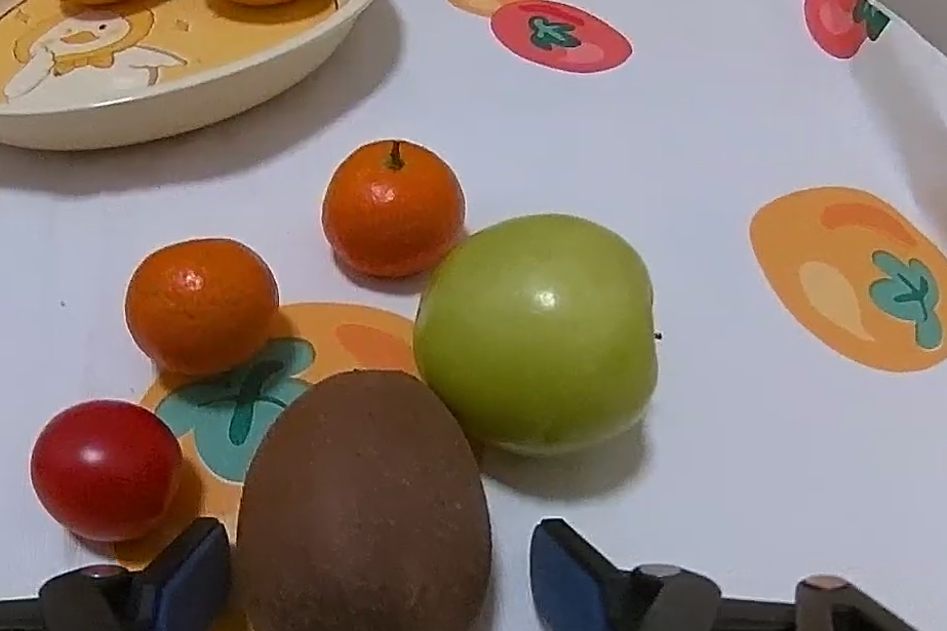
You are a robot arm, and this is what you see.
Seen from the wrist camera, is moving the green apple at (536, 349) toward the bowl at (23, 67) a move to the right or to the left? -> Left.
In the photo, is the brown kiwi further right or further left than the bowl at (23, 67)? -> Right.
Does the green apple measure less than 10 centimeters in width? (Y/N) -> Y.
